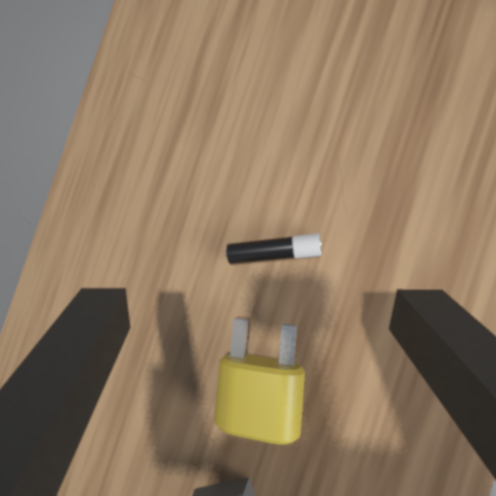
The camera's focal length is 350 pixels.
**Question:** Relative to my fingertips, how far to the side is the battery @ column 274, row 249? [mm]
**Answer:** Something like 11 mm to the right.

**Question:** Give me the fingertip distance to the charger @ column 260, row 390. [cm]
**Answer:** The fingertips are 5 cm from the charger @ column 260, row 390.

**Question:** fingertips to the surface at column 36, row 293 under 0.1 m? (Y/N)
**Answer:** N.

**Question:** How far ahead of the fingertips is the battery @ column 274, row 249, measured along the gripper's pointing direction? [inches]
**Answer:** Approx. 2 in.

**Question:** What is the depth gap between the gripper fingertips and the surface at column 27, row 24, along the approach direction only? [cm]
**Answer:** 17 cm in the pointing direction.

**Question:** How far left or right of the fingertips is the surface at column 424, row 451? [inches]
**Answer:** 3 in to the right, approximately.

